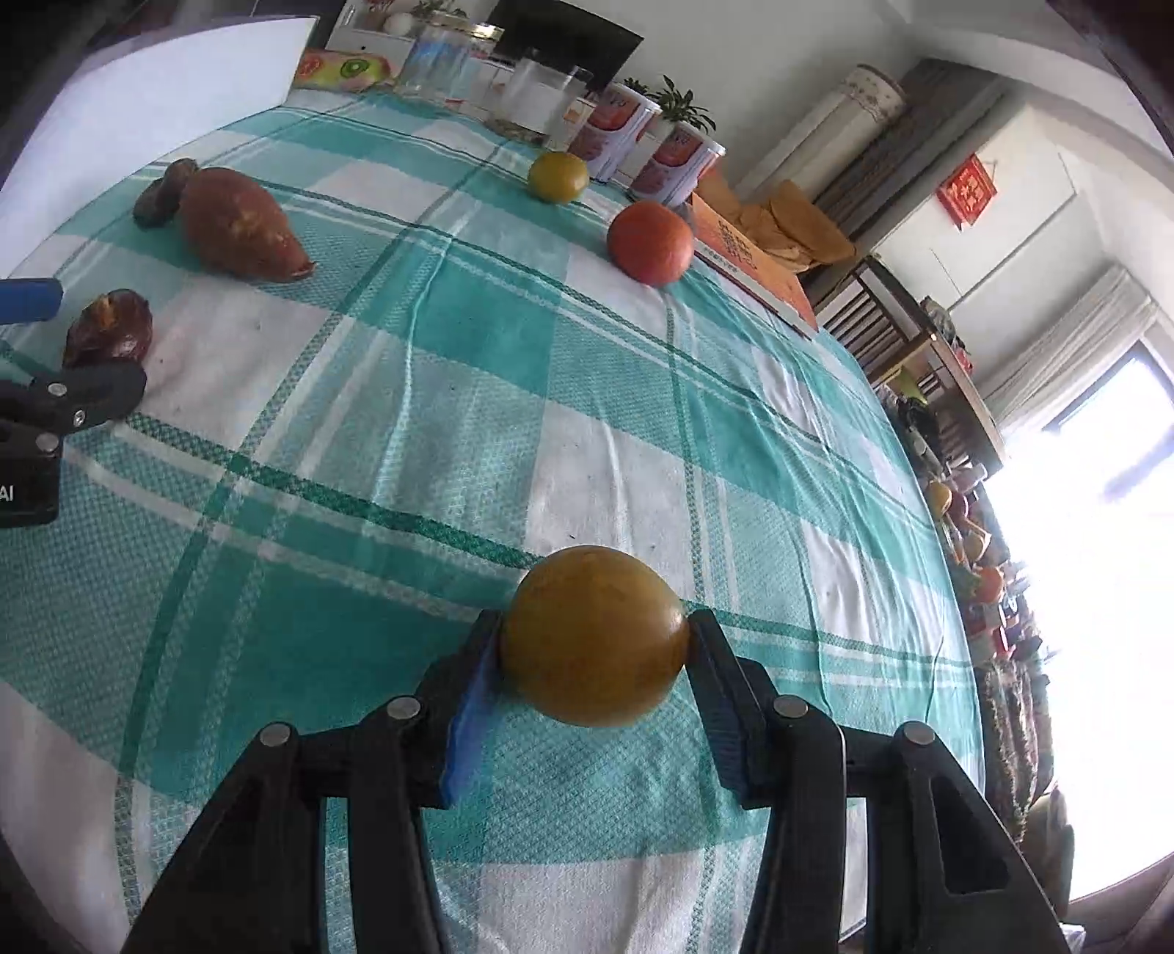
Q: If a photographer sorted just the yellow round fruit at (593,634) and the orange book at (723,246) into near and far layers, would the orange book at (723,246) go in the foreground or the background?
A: the background
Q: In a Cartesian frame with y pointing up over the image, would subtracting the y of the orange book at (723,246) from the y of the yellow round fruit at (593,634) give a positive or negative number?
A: negative
